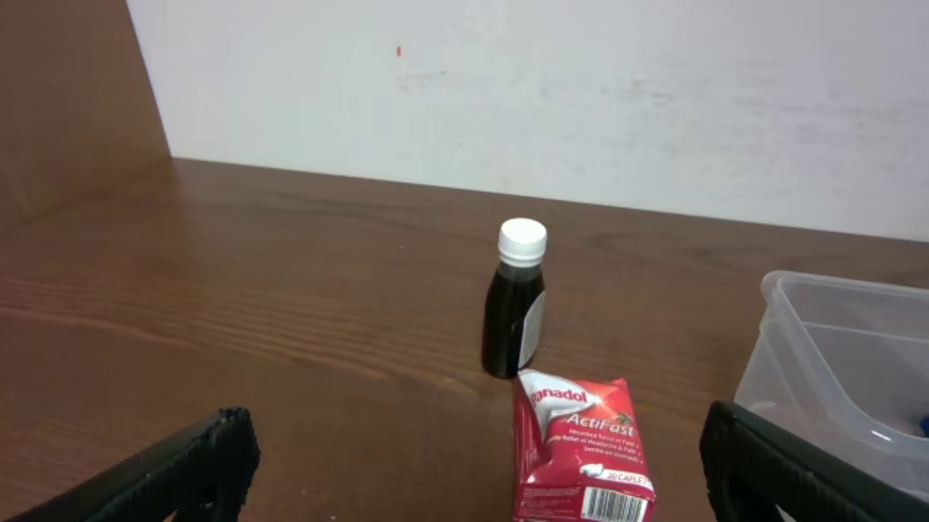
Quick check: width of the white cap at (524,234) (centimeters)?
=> 2.8 centimeters
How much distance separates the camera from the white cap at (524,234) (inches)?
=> 11.6 inches
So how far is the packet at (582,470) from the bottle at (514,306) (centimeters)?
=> 10.9 centimeters
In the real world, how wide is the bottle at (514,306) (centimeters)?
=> 3.7 centimeters
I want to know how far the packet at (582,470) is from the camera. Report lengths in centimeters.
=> 23.7 centimeters
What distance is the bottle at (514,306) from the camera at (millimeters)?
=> 311 millimeters
